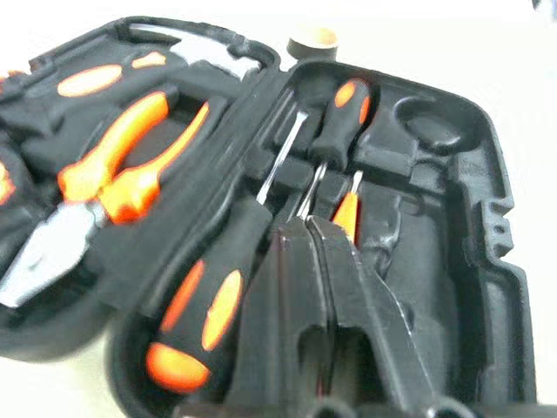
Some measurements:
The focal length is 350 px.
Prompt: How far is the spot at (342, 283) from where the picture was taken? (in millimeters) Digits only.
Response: 65

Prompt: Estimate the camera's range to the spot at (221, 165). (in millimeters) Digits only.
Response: 156

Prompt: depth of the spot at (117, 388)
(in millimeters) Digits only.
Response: 100

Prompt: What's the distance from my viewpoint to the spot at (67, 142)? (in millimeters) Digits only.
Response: 157

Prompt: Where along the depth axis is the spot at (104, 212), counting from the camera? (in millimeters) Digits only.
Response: 141

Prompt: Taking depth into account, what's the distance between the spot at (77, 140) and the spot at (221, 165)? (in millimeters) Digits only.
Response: 69

